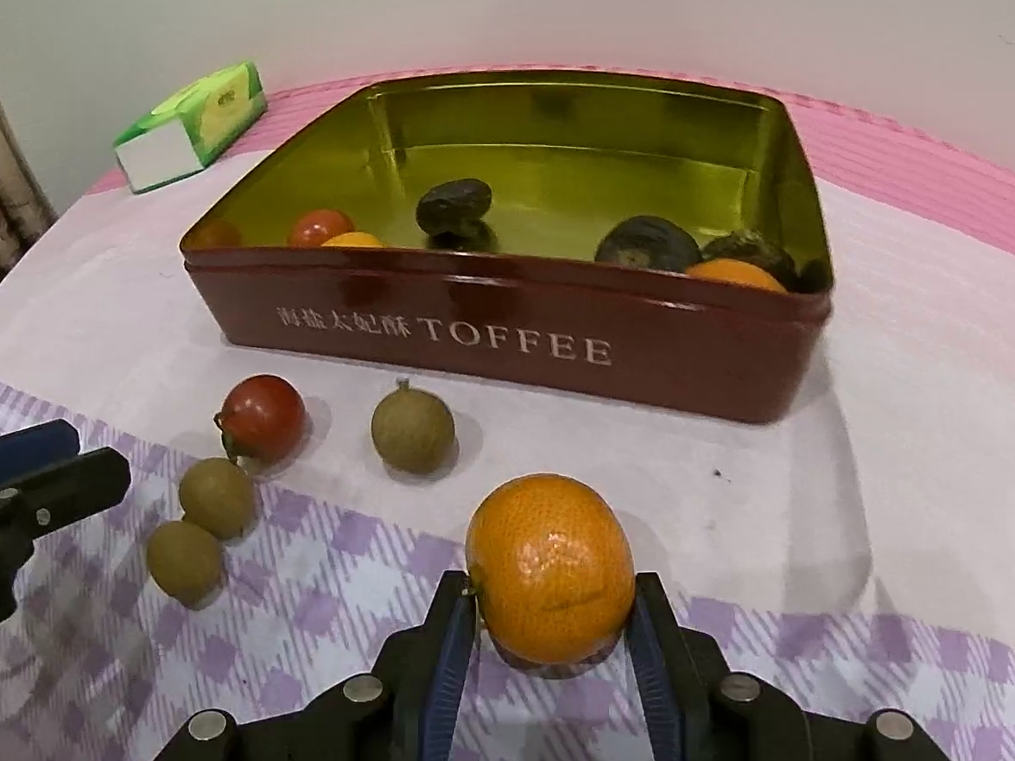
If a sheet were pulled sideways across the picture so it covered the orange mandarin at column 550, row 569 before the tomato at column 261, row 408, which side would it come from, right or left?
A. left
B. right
B. right

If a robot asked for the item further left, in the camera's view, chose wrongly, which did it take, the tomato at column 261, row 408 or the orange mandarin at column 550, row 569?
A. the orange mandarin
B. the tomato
A. the orange mandarin

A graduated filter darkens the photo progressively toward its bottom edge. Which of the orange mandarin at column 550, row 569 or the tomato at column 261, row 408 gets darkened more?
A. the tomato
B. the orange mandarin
B. the orange mandarin

